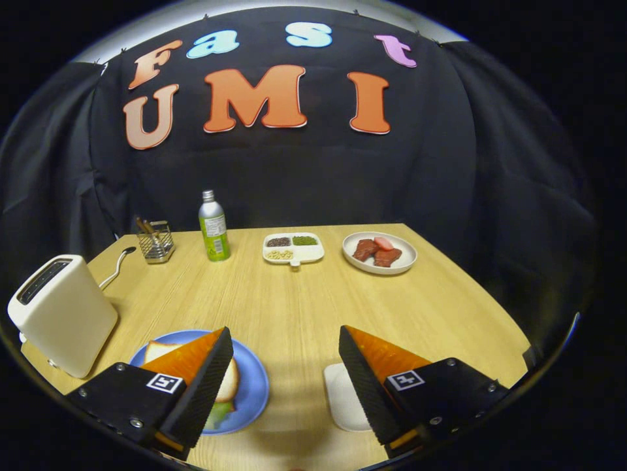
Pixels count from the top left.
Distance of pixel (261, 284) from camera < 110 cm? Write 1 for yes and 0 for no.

1

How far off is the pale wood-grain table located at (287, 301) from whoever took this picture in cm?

Somewhere near 39.6 cm.

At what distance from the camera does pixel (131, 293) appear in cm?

Around 34.0 cm.

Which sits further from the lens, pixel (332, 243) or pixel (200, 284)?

Farther: pixel (332, 243)

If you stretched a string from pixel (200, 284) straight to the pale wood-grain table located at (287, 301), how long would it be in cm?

Just about 20.2 cm.

